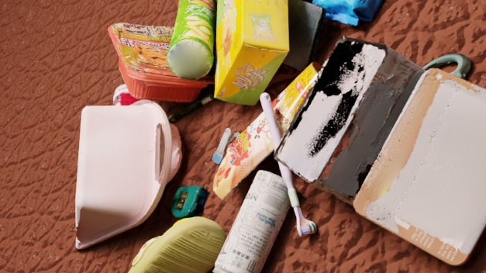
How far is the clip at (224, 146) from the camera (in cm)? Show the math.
Opposite edges: (238, 132), (217, 164)
Real size across the line of sight ≈ 5.9 cm
Size in the image = √((238 − 217)² + (164 − 132)²) = 38 px
Focal length ≈ 710 px
Depth = focal length × real size ÷ size in the image = 710 × 5.9 ÷ 38 = 110.2 cm
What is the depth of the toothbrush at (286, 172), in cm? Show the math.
Opposite edges: (260, 94), (311, 235)
Real size across the line of sight ≈ 18.8 cm
Size in the image = √((311 − 260)² + (235 − 94)²) = 150 px
Depth = focal length × real size ÷ size in the image = 710 × 18.8 ÷ 150 = 89.0 cm
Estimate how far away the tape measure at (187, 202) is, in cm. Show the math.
Opposite edges: (171, 201), (205, 201)
Real size across the line of sight ≈ 5.0 cm
Size in the image = 205 − 171 = 34 px
Depth = focal length × real size ÷ size in the image = 710 × 5.0 ÷ 34 = 104.4 cm
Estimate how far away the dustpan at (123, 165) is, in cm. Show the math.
Opposite edges: (106, 105), (96, 244)
Real size across the line of sight ≈ 22.6 cm
Size in the image = √((106 − 96)² + (244 − 105)²) = 139 px
Depth = focal length × real size ÷ size in the image = 710 × 22.6 ÷ 139 = 115.4 cm
